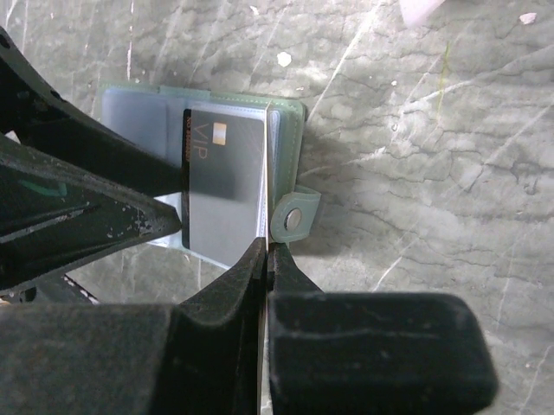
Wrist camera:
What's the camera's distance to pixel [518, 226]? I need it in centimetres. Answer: 13.0 centimetres
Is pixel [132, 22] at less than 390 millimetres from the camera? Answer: Yep
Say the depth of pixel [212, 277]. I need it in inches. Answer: 8.7 inches
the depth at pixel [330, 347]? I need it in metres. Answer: 0.031 metres
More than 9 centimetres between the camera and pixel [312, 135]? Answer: Yep
